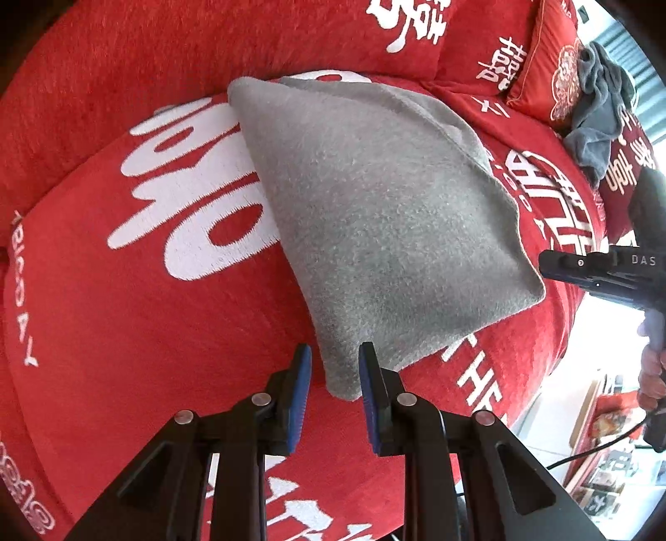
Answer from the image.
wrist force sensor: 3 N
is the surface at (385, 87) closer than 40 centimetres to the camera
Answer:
yes
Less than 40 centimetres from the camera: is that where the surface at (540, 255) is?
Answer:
yes
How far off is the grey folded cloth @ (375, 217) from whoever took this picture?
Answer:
Somewhere near 14.4 centimetres.
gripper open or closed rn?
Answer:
It's open, with a clear gap between the two jaws.
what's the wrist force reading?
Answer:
3 N
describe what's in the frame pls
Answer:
An open black gripper points at a grey folded cloth lying on red fabric with white lettering, with another dark gripper held by a hand at the right and another greyish cloth in the back.
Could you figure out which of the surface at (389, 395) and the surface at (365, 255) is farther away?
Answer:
It would be the surface at (365, 255).
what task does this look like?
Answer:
Probably picking up or folding a cloth
